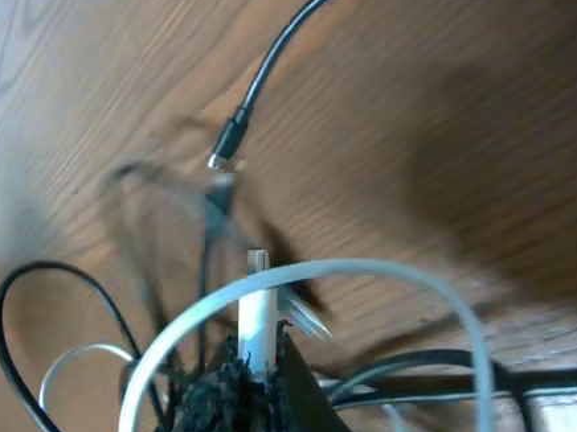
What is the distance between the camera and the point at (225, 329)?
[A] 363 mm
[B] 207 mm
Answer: B
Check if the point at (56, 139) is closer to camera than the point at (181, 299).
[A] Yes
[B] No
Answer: B
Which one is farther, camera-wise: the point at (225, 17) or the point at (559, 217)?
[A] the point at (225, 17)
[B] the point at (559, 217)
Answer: A
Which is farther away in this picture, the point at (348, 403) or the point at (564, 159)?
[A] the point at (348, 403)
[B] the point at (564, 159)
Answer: A
